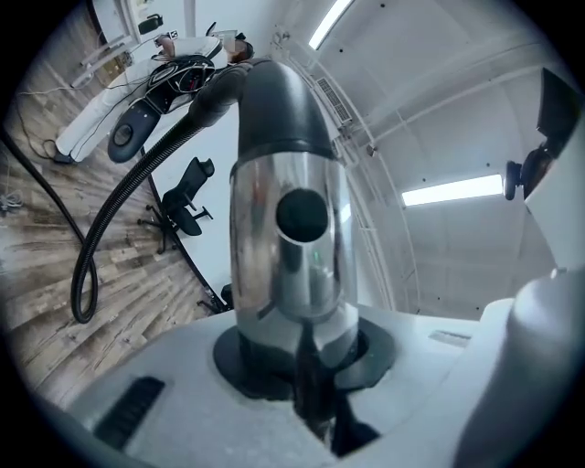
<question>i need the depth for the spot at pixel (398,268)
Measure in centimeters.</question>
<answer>298.8 centimeters.</answer>
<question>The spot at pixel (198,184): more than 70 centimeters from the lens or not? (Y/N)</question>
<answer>Y</answer>
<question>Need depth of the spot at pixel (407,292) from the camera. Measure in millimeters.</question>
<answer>Roughly 3040 millimeters.</answer>
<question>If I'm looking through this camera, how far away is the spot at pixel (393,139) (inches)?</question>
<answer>Its depth is about 70.0 inches.</answer>
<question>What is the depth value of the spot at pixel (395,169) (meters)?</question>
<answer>2.081 meters.</answer>
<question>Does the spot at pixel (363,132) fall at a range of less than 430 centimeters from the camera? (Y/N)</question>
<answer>Y</answer>
